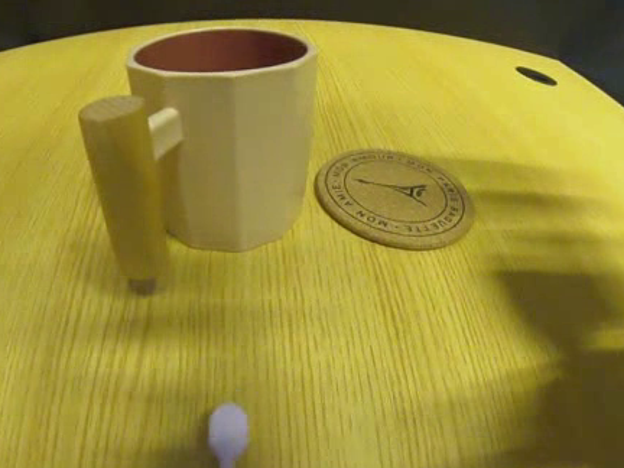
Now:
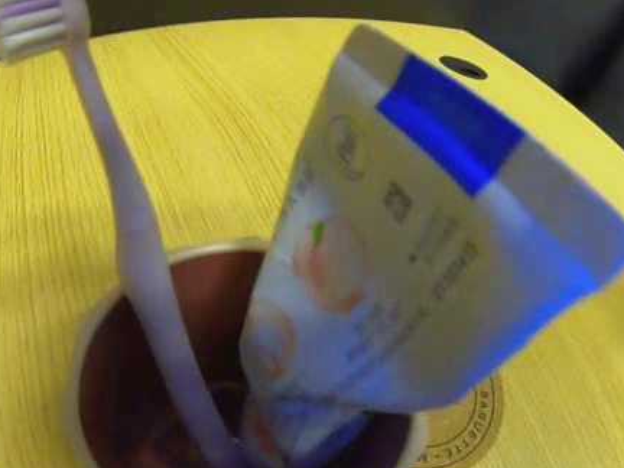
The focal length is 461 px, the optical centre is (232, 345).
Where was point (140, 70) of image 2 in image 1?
hidden
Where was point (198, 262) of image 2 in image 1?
[232, 38]
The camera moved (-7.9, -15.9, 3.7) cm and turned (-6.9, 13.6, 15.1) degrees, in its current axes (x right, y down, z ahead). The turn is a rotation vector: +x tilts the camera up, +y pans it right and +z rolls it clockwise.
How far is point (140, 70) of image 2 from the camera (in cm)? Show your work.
In image 1: hidden, so can't triangulate
Depth ≈ 30.0 cm
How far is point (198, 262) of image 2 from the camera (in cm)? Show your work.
In image 1: (232, 38)
Lens distortion: too large to triangulate
Depth ≈ 11.3 cm
